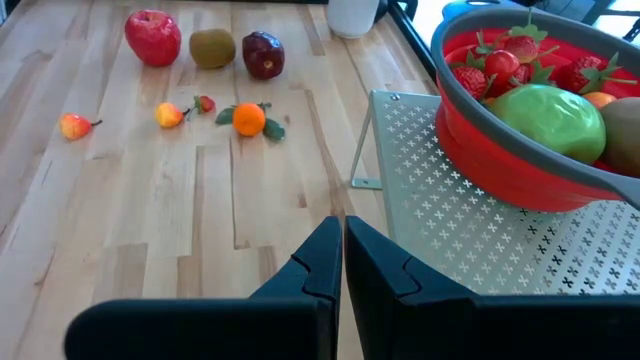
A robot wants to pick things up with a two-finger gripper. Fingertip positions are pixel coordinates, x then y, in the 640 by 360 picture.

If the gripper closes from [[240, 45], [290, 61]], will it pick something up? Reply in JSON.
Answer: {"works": true}

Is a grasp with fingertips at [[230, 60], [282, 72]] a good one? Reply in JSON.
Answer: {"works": false, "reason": "slips"}

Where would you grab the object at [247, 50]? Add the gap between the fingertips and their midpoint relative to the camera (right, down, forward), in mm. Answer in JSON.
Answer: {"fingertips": [[240, 67], [289, 53]], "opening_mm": 88, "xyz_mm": [-80, -187, 509]}

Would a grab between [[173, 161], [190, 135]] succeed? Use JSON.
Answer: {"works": false, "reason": "misses"}

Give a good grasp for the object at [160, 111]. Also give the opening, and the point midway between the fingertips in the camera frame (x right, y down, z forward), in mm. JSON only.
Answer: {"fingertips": [[150, 125], [191, 116]], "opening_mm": 53, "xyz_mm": [-197, -80, 440]}

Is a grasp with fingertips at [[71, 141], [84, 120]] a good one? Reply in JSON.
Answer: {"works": true}

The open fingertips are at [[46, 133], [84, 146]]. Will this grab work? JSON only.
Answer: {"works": false, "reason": "slips"}

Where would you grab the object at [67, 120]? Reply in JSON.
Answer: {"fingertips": [[58, 123], [96, 135]]}

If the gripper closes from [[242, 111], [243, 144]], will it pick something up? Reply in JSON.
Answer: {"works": true}

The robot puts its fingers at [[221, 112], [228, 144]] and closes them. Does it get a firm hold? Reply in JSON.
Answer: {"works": false, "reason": "misses"}

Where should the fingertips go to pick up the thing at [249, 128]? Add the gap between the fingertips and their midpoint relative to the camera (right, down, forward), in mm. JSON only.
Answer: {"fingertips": [[217, 124], [281, 125]], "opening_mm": 87, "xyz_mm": [-92, -76, 449]}

